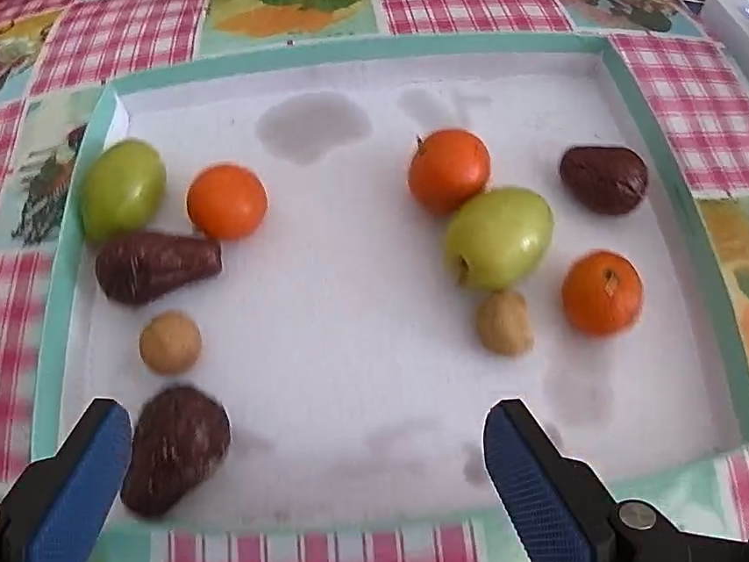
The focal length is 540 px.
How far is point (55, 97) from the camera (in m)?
0.322
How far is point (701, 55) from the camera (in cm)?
27.8
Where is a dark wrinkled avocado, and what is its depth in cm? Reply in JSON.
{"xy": [605, 181], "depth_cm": 21.5}
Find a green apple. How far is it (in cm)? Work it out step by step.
Pixel: (498, 233)
Edges: (470, 199), (527, 273)
Apparent span = sqrt((527 - 470)^2 + (273 - 199)^2) = 93 px
Actual span ≈ 3.7 cm
Distance from the camera = focal length * actual span / apparent span = 540 * 3.7 / 93 = 21.5 cm
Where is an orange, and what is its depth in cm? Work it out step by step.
Pixel: (225, 201)
Edges: (186, 201), (267, 201)
Apparent span = 267 - 186 = 81 px
Actual span ≈ 3.6 cm
Distance from the camera = focal length * actual span / apparent span = 540 * 3.6 / 81 = 24.0 cm
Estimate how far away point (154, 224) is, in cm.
26.0
